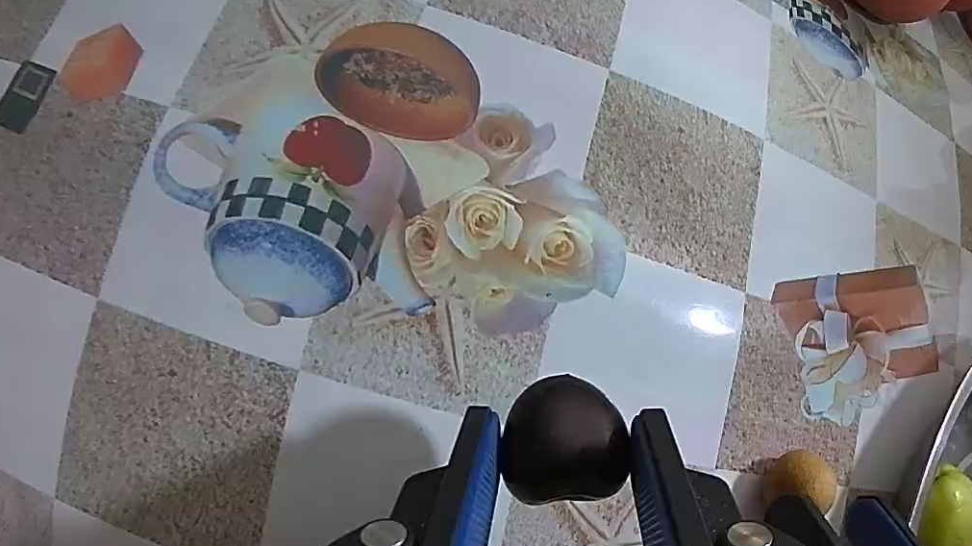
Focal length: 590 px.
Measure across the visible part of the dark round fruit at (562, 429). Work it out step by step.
Actual span ≈ 2.6 cm
Endpoints: (559, 376), (568, 499)
Span in pixels = √((568 − 559)² + (499 − 376)²) = 123 px
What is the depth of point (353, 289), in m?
0.157
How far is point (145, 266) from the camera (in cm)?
13.7
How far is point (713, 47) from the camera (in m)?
0.214
